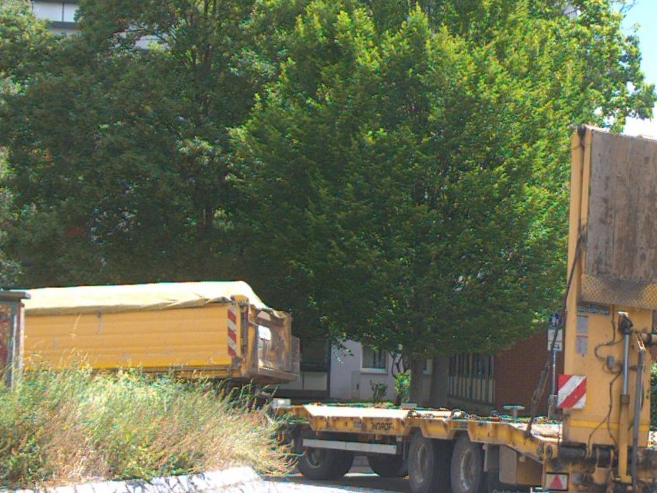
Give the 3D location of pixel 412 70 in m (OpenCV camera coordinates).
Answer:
(1.61, -3.21, 24.00)

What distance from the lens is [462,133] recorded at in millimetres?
23797

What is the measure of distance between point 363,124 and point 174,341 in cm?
574

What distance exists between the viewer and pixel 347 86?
23864 millimetres

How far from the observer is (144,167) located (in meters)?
27.2

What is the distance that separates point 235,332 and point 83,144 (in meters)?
9.14

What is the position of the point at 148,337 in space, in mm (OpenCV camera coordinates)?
(-2925, 1424, 20658)

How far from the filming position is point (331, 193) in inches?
941

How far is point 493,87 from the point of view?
76.8 feet

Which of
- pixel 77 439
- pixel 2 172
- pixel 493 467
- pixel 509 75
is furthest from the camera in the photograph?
pixel 2 172

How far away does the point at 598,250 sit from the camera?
11.0 m

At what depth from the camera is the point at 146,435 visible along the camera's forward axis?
9.49m

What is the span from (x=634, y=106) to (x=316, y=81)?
12622 millimetres

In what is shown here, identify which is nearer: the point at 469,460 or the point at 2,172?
the point at 469,460

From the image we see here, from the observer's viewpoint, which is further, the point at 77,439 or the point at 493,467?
the point at 493,467

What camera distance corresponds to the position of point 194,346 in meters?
20.4

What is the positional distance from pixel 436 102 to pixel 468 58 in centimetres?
126

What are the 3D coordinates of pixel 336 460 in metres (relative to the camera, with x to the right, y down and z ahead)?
(0.12, 3.09, 18.79)

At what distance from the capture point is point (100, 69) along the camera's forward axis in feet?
99.9

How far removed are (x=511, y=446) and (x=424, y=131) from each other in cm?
1508

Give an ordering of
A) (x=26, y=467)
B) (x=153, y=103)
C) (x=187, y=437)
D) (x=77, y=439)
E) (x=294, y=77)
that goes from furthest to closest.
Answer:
(x=153, y=103) > (x=294, y=77) > (x=187, y=437) > (x=77, y=439) > (x=26, y=467)

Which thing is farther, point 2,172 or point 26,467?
point 2,172

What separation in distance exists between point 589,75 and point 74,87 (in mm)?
12093
